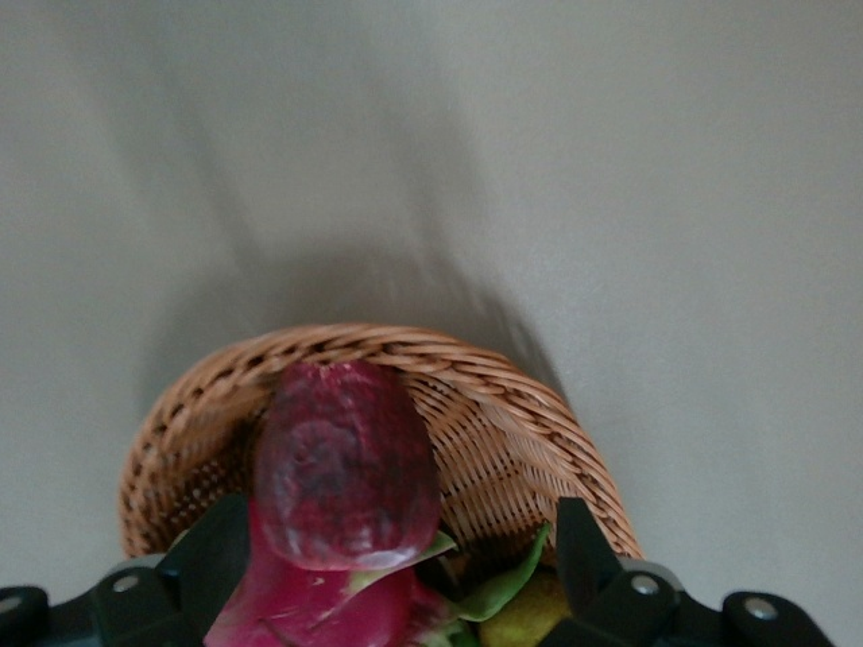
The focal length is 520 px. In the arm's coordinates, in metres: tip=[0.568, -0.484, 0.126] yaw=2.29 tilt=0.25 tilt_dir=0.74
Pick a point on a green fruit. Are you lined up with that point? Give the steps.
Green fruit: pixel (531, 613)
Going straight down, the gripper lands at: (407, 464)
Gap right in the picture: about 0.060 m
Gap up in the picture: about -0.120 m
Picture right, in the arm's axes = (cos(yaw), sin(yaw)) = (cos(2.29), sin(2.29)) = (-0.659, 0.752)
Picture up, in the arm's axes = (-sin(yaw), cos(yaw)) = (-0.752, -0.659)
Move = gap right * picture right + gap up * picture up = 0.060 * (-0.659, 0.752) + (-0.120) * (-0.752, -0.659) = (0.051, 0.124) m
Target = tip + move = (0.568, -0.484) + (0.051, 0.124) = (0.619, -0.360) m
Distance to move = sqrt(0.051^2 + 0.124^2) = 0.134 m
Lined up (within 0.02 m)? 0.134 >= 0.02, so no
